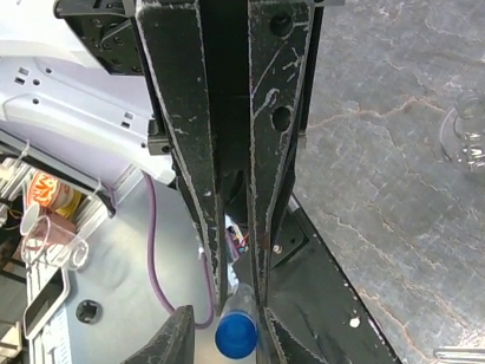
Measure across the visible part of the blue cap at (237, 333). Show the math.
Real size: about 1.4 cm
Opposite edges: (226, 356), (247, 314)
Size in pixels = sqrt((247 - 226)^2 + (356 - 314)^2) = 47 px
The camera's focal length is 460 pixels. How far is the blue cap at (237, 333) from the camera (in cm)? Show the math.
Depth = focal length * real size / size in pixels = 460 * 1.4 / 47 = 13.7 cm
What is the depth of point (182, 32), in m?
0.154
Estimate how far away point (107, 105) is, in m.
0.468
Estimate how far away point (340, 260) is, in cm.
49.8
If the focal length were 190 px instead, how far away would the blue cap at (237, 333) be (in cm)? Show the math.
Depth = focal length * real size / size in pixels = 190 * 1.4 / 47 = 5.7 cm
